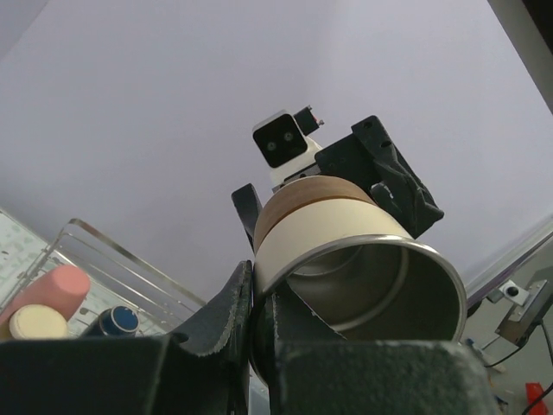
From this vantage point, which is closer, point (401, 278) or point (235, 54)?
point (401, 278)

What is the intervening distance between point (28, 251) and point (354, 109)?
662mm

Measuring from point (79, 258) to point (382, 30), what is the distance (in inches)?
28.71

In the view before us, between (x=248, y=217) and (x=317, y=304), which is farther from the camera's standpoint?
(x=248, y=217)

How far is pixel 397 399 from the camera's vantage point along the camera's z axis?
3.0 cm

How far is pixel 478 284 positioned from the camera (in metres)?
0.797

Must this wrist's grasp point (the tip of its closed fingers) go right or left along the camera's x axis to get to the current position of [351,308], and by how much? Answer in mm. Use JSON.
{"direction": "right", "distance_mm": 42}

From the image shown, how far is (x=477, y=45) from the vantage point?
630 mm

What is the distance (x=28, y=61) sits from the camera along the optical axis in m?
0.606

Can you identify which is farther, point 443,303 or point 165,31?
point 165,31

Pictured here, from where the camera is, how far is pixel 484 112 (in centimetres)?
67.5

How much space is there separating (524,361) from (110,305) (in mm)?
2913

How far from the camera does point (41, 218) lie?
687 mm

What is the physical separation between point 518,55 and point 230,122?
57.3 centimetres

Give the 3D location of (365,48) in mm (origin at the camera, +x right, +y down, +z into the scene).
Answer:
(156, -300, 622)

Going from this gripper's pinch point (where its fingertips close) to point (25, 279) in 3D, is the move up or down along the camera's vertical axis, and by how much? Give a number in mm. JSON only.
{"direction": "down", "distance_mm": 87}

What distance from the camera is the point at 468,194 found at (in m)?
0.734

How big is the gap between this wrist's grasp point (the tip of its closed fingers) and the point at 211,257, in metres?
0.637

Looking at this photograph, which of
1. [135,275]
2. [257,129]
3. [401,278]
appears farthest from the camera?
[135,275]

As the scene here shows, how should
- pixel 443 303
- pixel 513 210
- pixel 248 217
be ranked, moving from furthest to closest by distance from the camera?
pixel 513 210 → pixel 248 217 → pixel 443 303

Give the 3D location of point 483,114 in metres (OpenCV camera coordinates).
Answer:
(0.408, -0.194, 0.676)

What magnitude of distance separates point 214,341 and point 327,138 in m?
0.637

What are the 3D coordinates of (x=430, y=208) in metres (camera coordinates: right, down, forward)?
(0.094, -0.001, 0.211)

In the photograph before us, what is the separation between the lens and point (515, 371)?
245.7 centimetres

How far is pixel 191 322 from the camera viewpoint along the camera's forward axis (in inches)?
3.29

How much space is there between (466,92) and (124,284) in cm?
79.8

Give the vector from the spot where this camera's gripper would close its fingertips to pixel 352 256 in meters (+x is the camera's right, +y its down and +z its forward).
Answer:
(0.044, -0.001, 0.022)
